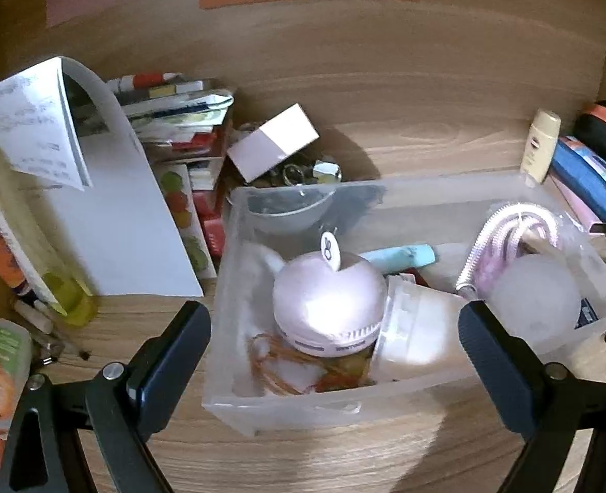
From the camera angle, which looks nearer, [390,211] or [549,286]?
[549,286]

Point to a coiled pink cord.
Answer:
(505, 234)

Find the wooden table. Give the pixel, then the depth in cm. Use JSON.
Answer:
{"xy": [335, 476], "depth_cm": 15.6}

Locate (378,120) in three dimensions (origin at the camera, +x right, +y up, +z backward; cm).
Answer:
(8.0, 13.4, -31.4)

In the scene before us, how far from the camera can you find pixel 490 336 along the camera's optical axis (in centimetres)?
8.2

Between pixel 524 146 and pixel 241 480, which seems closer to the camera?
pixel 241 480

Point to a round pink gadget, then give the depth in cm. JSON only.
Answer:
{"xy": [329, 300], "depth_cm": 14.8}

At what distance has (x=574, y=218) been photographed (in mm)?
282

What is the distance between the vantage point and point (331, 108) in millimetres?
302

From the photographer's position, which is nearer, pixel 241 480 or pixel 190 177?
pixel 241 480

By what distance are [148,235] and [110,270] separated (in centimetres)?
6.9

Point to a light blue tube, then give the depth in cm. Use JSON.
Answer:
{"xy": [403, 257], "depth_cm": 25.3}

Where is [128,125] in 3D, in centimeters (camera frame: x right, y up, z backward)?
(-10.1, 6.5, -15.2)

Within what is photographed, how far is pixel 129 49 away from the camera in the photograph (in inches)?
9.14

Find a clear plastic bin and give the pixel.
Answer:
(292,410)

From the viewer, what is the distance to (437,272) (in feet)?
0.852

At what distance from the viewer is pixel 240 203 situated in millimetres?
226

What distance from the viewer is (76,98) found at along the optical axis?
13.2cm

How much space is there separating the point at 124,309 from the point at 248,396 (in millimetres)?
183

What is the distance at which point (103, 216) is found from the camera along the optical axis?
0.210 metres

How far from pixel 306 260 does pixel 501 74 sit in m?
0.321

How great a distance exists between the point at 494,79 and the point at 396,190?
209mm

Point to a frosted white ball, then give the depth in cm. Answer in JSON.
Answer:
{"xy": [537, 300], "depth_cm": 15.0}
